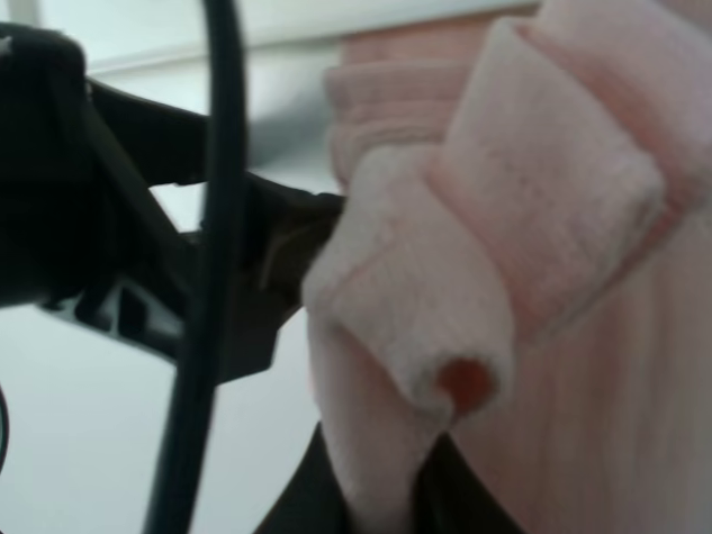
> Does the gap between the lens and the surface at [60, 388] exceed 770 mm? Write 1 for yes and 0 for no.
0
> Say the depth of the surface at [163, 93]. In mm, please.
Roughly 321 mm from the viewpoint.
> I want to know how far the surface at [323, 59] is from the camera. In mm, please.
248 mm or so.
> I need to know: is the surface at [149, 386] nearer the camera than the surface at [60, 406] is? Write 1 for yes and 0 for no.
1
> How far back from the lens is the surface at [113, 41] (mm)?
341 mm.
> What's the range from the camera to the surface at [272, 115] (mm)?
I'd estimate 272 mm.
